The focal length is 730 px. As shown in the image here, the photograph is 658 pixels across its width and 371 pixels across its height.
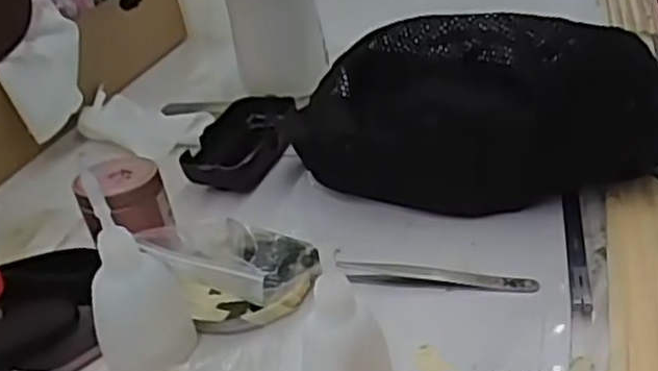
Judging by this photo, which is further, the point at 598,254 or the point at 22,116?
the point at 22,116

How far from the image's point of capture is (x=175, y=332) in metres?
0.390

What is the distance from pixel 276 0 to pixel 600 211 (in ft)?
1.035

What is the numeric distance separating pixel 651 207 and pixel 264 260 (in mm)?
241

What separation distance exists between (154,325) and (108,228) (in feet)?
0.196

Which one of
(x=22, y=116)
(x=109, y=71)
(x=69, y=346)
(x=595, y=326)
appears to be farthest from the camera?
(x=109, y=71)

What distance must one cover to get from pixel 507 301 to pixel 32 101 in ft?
1.264

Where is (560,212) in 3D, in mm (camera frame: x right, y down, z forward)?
(145, 16, 442)

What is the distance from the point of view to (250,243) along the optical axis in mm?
435

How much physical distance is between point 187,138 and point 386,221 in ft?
0.656

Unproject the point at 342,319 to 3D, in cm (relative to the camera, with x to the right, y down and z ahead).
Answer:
(0.6, 5.6, 30.4)

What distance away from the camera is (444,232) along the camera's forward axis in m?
0.457

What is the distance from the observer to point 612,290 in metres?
0.370

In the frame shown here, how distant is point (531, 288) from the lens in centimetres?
39.5

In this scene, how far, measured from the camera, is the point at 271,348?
1.227 feet

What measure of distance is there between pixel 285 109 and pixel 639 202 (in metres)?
0.288

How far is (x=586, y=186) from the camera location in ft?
1.498

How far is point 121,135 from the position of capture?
61.6 centimetres

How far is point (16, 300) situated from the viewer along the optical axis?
433 millimetres

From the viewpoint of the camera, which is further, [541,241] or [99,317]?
[541,241]

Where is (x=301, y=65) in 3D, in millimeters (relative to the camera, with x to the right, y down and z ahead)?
(-21, -103, 657)

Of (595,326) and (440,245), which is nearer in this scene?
(595,326)

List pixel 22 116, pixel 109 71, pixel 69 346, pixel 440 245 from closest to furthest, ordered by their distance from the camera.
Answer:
pixel 69 346 → pixel 440 245 → pixel 22 116 → pixel 109 71
